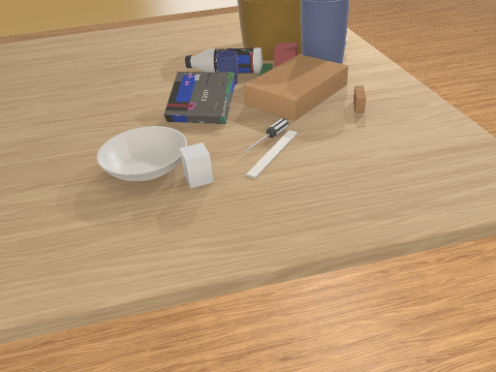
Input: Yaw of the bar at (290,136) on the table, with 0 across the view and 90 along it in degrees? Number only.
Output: 59
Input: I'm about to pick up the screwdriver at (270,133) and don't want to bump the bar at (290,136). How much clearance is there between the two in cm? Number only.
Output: 0.7
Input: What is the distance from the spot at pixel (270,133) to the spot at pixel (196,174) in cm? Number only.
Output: 18.3
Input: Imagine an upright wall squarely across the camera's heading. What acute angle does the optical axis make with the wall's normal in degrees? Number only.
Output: 37
